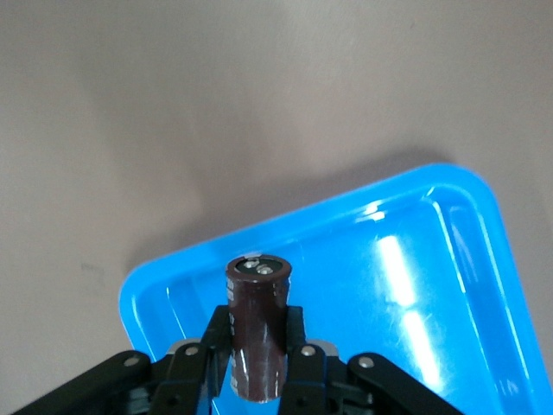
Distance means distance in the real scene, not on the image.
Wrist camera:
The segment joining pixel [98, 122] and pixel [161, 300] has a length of 5.6 in.
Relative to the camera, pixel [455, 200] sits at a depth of 8.3 in.
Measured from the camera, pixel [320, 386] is 3.6 in away.
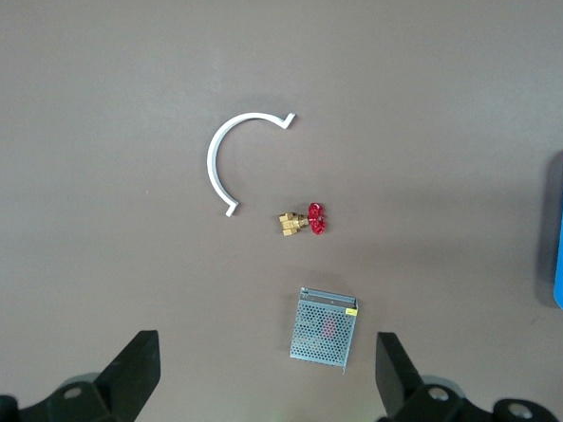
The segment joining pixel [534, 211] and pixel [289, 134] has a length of 16.6 in.
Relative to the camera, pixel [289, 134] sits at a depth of 24.0 in.
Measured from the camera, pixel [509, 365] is 24.9 in away.
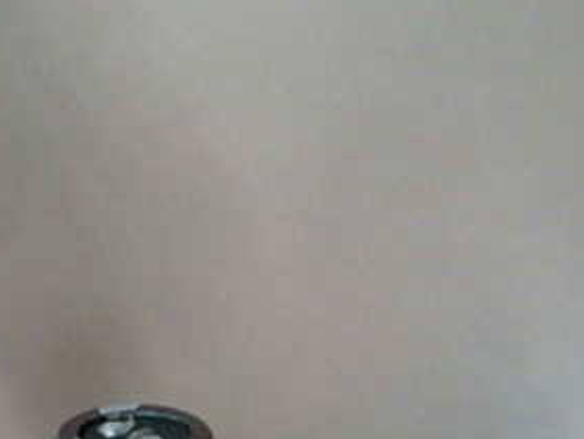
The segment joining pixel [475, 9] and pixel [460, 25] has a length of 0.2 in.
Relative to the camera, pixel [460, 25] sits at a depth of 8.2 in.
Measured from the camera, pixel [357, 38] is 8.2 in away.
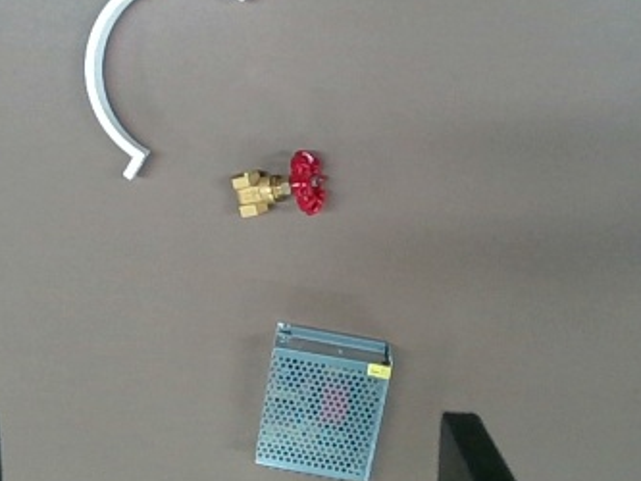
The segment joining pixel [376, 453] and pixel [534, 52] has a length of 14.7 in.
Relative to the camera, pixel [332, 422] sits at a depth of 25.7 in.
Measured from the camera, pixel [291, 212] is 25.1 in away.
